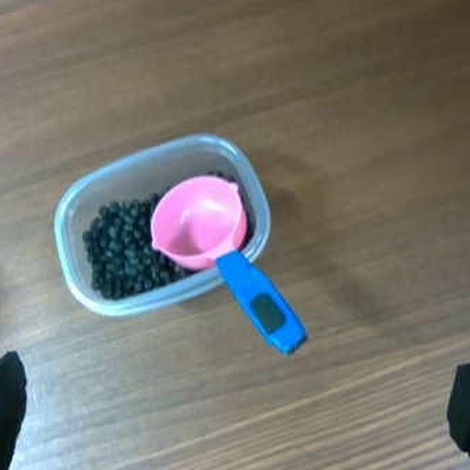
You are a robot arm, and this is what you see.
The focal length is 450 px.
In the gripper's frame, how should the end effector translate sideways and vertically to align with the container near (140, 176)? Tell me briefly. Move 8.9 centimetres to the left and 5.3 centimetres down.
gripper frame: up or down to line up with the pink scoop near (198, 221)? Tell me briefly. Shift down.
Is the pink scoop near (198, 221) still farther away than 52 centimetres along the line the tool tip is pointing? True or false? false
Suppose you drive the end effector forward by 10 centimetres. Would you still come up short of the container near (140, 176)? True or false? true
